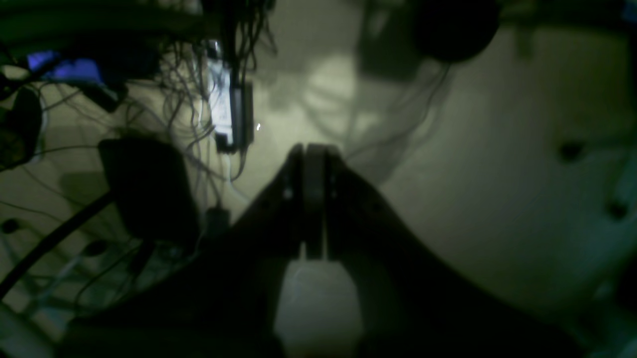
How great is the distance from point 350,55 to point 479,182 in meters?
0.237

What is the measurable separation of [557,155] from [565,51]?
0.125 meters

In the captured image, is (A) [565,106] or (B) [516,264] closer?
(A) [565,106]

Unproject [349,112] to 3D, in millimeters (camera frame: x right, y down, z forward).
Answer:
(37, -83, 336)

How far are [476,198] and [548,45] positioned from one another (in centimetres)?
19.2

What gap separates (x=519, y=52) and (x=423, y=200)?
7.91 inches

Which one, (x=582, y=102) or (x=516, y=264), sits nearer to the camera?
(x=582, y=102)

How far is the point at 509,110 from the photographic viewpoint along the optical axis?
0.323m

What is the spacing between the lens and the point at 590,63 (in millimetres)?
298

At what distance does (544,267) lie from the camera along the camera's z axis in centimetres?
42.6

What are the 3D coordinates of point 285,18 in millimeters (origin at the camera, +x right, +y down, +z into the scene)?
(-36, -175, 295)

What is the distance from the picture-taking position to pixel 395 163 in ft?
1.178

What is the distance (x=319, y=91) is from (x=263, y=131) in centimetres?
8.8

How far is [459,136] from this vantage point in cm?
33.9

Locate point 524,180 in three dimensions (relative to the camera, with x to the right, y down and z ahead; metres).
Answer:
(0.275, 0.002, 0.362)

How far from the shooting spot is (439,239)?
407mm

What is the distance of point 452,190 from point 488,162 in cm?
5.5

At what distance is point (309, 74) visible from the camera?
32.0cm

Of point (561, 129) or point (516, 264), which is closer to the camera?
point (561, 129)

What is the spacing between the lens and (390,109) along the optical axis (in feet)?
1.086

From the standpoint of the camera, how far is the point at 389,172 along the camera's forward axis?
36.5 centimetres
